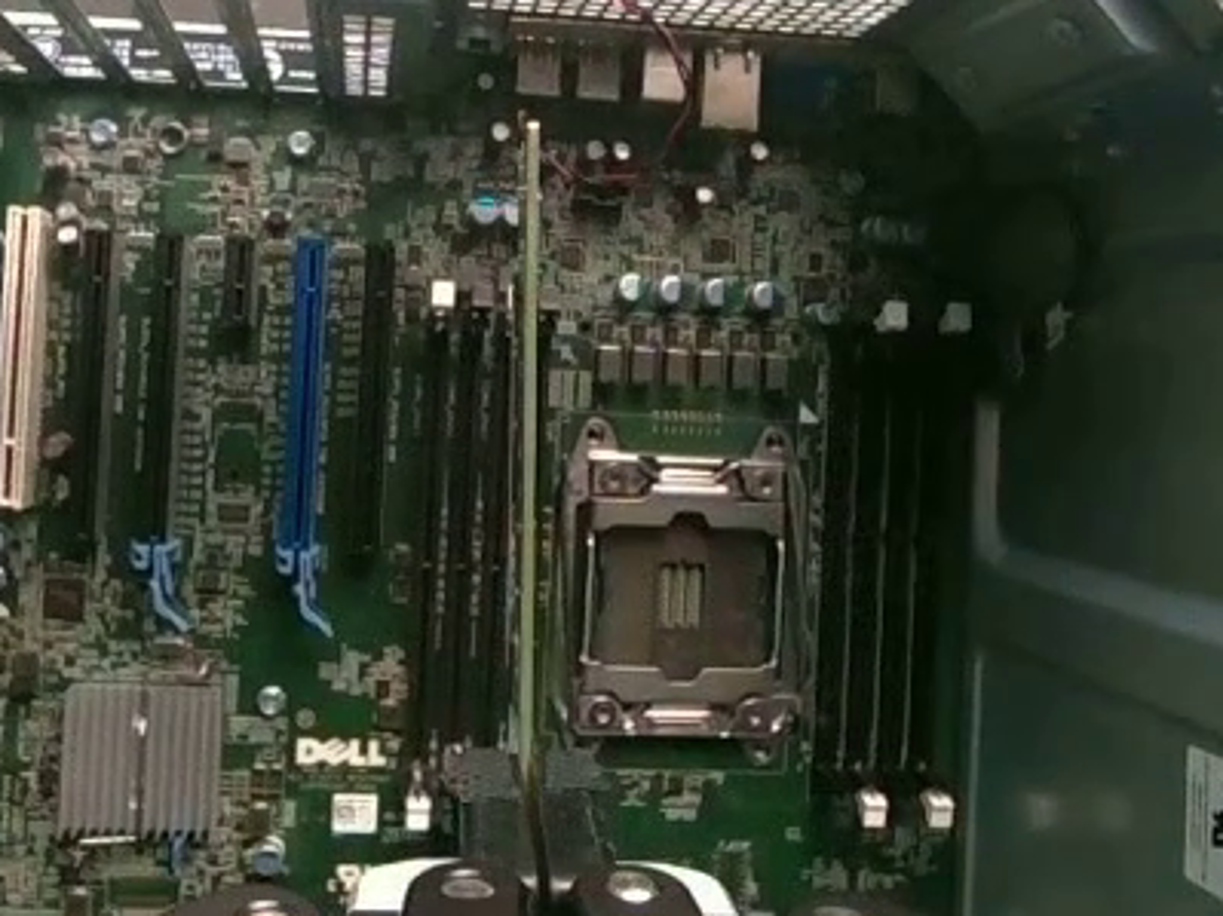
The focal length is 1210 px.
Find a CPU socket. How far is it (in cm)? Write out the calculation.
Position in the image: (685, 543)
Edge pixels: (683, 458), (683, 736)
Size in pixels = 736 - 458 = 278 px
Actual size ≈ 8.4 cm
Depth = focal length × actual size / size in pixels = 1210 × 8.4 / 278 = 36.6 cm
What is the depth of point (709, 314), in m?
0.371
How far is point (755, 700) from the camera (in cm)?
36.4
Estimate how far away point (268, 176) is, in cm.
36.2
